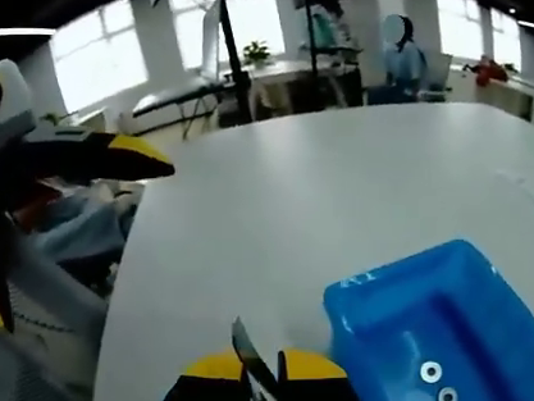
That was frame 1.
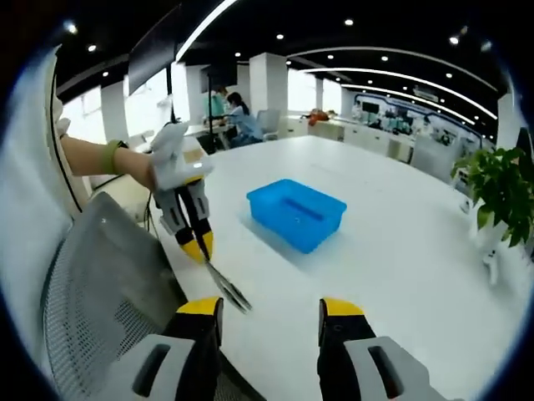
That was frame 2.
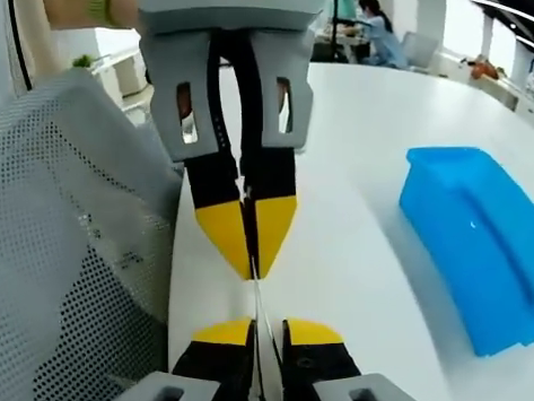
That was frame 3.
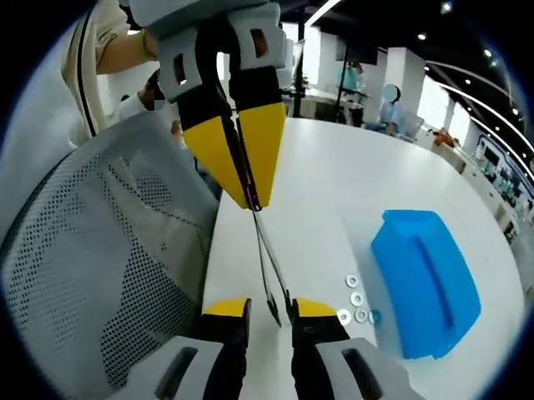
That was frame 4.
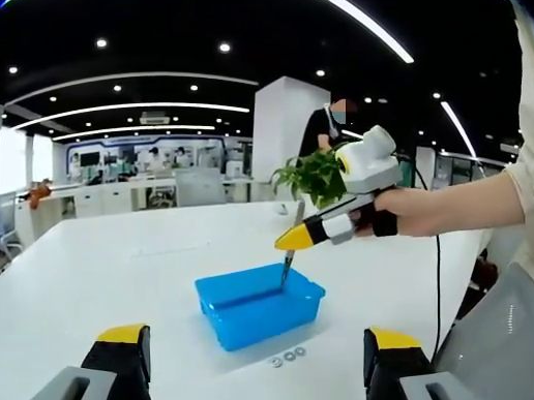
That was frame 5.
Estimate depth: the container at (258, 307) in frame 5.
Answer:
approximately 32.6cm
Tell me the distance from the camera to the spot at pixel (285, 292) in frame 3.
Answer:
approximately 14.5cm
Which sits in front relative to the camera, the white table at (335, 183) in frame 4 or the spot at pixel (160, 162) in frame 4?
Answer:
the spot at pixel (160, 162) in frame 4
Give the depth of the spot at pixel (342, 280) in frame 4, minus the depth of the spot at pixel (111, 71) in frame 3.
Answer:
-227.5cm
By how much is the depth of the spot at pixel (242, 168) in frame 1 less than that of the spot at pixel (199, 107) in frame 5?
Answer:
433.4cm
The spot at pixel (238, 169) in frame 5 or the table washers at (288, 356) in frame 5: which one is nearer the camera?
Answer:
the table washers at (288, 356) in frame 5
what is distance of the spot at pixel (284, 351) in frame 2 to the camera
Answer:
approximately 15.8cm
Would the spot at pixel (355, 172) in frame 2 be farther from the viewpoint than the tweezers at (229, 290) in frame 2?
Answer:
yes
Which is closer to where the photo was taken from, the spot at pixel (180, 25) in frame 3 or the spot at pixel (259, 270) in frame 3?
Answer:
the spot at pixel (180, 25) in frame 3
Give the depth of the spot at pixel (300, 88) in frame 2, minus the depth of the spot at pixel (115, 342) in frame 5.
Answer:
445.7cm
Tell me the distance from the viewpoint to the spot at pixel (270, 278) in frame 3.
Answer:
approximately 15.2cm
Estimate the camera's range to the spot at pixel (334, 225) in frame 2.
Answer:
approximately 30.6cm
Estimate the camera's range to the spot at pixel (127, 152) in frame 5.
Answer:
approximately 442.2cm
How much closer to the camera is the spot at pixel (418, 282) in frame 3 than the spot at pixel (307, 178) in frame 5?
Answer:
62.8cm
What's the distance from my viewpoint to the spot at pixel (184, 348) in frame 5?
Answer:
approximately 22.1cm
